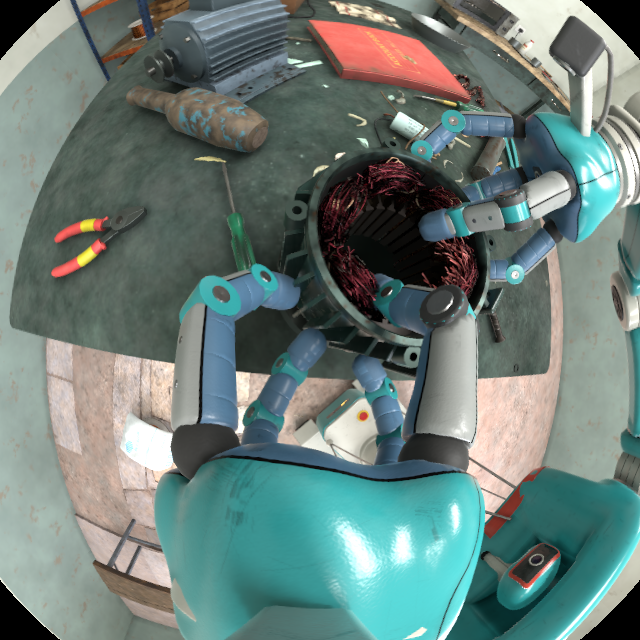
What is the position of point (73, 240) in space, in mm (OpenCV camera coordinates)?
(-312, -101, 192)

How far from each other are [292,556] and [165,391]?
47.69 inches

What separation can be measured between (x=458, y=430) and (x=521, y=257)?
0.14 meters

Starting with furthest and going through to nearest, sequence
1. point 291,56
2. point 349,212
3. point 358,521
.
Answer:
point 291,56
point 349,212
point 358,521

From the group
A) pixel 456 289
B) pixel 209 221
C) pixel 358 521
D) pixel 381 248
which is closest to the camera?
pixel 358 521

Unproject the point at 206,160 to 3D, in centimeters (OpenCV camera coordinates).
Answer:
(-13.3, -18.7, 22.9)

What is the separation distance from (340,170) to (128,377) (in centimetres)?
128.7

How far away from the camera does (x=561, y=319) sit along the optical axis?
59.74 inches

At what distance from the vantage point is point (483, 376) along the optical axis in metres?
0.28

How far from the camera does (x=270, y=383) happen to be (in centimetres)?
11.4

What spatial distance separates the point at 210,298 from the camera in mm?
64

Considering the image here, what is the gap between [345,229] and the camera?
98mm

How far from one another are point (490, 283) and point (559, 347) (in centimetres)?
228.7

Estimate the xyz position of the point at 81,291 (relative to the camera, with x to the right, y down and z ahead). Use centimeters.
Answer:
(-27.9, -3.3, 19.4)

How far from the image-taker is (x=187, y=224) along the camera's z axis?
223 millimetres

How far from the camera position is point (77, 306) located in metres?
0.19

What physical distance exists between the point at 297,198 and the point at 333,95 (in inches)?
12.84

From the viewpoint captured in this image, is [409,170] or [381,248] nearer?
[409,170]

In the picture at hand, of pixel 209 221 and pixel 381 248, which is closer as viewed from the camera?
pixel 381 248

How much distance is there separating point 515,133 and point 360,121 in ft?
0.86

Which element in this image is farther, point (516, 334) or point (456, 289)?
point (516, 334)

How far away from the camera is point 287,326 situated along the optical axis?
0.24m

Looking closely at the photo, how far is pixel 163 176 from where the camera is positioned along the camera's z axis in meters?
0.22
